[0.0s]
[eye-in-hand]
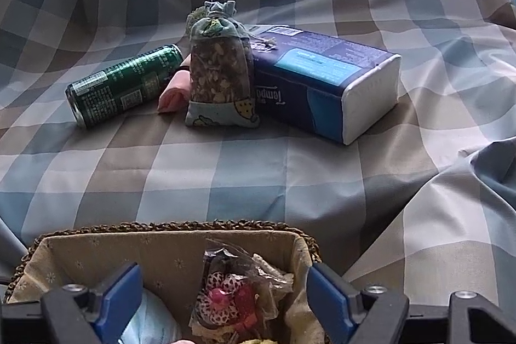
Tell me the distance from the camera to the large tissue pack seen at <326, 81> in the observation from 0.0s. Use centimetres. 33
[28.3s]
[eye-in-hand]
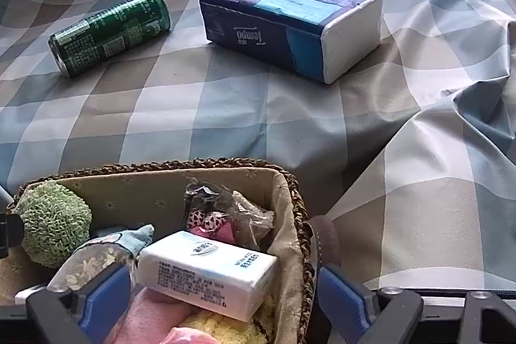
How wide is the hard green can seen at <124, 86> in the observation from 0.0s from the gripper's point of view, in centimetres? 5
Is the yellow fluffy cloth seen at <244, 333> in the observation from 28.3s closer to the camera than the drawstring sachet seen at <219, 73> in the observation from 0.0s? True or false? True.
